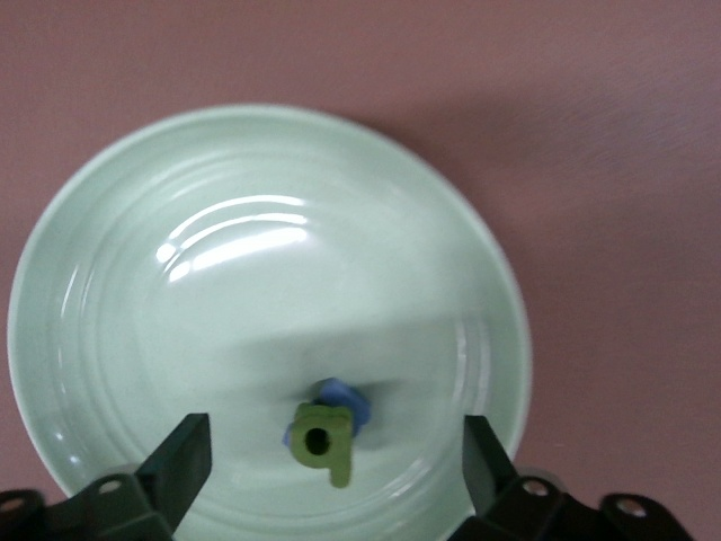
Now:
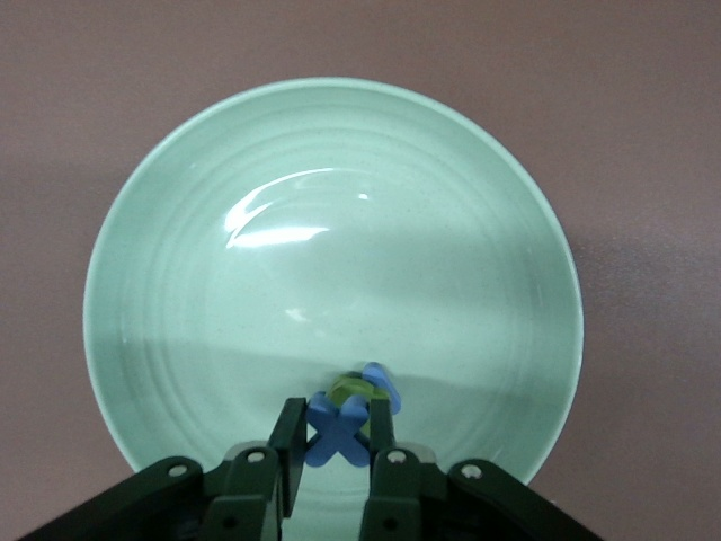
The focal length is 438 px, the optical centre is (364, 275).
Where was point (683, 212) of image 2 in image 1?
[590, 109]
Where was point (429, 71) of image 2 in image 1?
[266, 65]
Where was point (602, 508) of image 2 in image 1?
[610, 435]
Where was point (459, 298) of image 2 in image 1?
[387, 286]
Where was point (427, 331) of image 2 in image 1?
[370, 330]
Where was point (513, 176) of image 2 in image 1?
[380, 151]
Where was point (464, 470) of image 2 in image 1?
on the gripper
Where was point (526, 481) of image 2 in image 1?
[512, 448]
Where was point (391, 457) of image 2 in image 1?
on the gripper
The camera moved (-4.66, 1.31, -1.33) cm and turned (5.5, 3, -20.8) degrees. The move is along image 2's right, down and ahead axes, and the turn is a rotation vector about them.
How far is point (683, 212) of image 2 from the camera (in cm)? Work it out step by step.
Same point in image 1: (590, 109)
Lens distortion: small
With the camera's turn undone = (590, 109) rotated by (-5.5, -3, 20.8) degrees = (592, 240)
Parallax in x = 592 - 683 = -91 px
Pixels from centre = 592 - 364 = 228 px
Depth = (focal length × move right - pixels from centre × move ahead) / parallax = (438 × (-4.66) - 228 × (-1.33)) / (-91) = (-2041.08 - (-303.24)) / (-91) = -1737.84 / (-91) = 19.1 cm
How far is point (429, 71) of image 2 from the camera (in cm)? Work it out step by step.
Same point in image 1: (266, 65)
Lens distortion: small
With the camera's turn undone = (266, 65) rotated by (-5.5, -3, 20.8) degrees = (318, 88)
Parallax in x = 318 - 429 = -111 px
Pixels from centre = 318 - 364 = -46 px
Depth = (focal length × move right - pixels from centre × move ahead) / parallax = (438 × (-4.66) - (-46) × (-1.33)) / (-111) = (-2041.08 - 61.18) / (-111) = -2102.26 / (-111) = 18.9 cm
